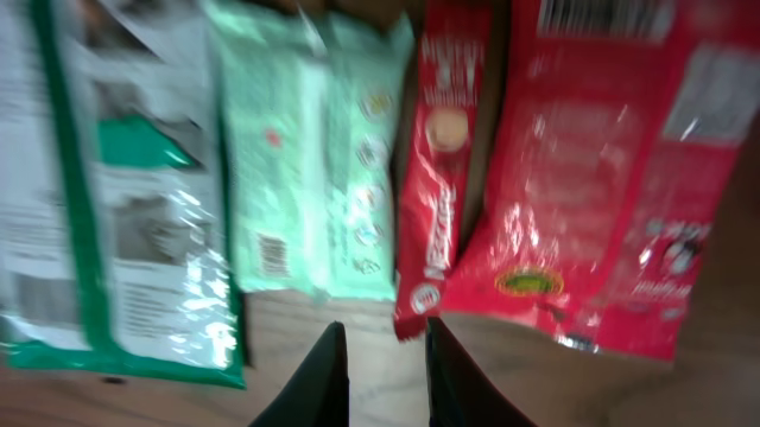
Project the centers of the red packet at pixel x=457, y=23 and the barcode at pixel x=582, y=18 onto the image's horizontal axis. Which end of the resulting interval, right or left, comes from the barcode?

right

One person says the barcode is left of the red packet at pixel x=457, y=23 in the camera view; another says right. Which word did the mistaken person use: right or left?

left

